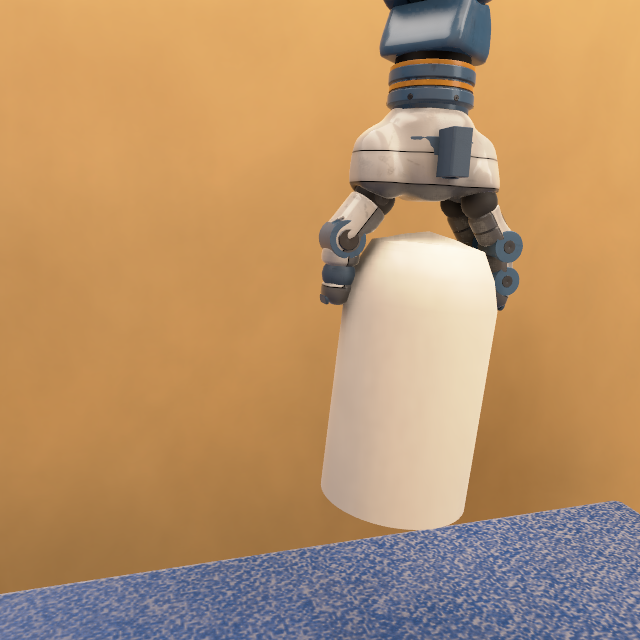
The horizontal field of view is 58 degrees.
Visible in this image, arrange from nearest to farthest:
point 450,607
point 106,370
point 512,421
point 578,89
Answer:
point 450,607, point 106,370, point 578,89, point 512,421

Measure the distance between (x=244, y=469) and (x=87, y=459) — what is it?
271 millimetres

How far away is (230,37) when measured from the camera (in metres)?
0.91

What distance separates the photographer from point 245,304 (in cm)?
100.4

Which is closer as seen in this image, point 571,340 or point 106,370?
point 106,370

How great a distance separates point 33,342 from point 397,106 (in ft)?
2.45

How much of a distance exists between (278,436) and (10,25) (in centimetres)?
77.1

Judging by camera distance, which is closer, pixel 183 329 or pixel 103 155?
pixel 103 155

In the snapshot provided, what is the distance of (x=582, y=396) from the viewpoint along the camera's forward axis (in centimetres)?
127.1

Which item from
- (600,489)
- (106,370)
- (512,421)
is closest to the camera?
(106,370)

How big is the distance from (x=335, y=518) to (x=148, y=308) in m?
0.55

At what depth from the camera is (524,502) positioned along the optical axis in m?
1.28

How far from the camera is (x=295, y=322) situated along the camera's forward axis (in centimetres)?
103.8

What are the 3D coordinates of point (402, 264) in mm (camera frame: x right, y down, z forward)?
(54, -36, 376)

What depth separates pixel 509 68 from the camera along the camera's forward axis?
3.487 ft

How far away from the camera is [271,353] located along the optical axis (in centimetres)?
103.6

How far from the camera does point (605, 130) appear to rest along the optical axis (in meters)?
1.15

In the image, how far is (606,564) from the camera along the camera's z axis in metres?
0.58

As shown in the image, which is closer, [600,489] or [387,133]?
[387,133]

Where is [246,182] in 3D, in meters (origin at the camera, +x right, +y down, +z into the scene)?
(-0.122, -0.229, 0.963)

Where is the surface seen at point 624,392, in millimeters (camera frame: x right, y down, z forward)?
(686, 163, 1305)

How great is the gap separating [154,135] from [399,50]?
0.62 metres

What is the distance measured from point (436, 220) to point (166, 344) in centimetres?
53.8
